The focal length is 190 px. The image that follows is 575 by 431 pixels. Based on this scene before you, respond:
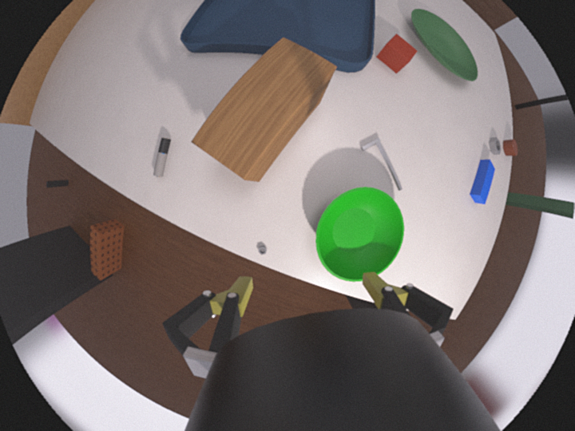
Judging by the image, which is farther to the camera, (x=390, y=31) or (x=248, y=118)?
(x=390, y=31)

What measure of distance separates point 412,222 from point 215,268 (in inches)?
43.94

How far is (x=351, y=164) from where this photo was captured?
21.3 centimetres

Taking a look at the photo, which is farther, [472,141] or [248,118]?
[472,141]

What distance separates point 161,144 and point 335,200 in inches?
8.67

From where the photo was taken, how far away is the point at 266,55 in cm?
11.5

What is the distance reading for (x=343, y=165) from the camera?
21.3 cm

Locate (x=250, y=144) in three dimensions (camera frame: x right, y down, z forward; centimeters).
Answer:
(-2.7, -5.1, 12.8)

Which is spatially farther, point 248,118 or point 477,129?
point 477,129

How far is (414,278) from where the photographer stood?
0.241m

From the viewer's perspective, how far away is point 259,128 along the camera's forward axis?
126 millimetres

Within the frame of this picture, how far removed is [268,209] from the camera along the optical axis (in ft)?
0.722

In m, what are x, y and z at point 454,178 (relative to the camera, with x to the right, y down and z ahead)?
(0.270, -0.060, 0.217)

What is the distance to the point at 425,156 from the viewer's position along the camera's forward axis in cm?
21.1

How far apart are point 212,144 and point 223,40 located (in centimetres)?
20.8

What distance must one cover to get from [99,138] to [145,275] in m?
1.312

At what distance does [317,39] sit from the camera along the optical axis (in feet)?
0.590
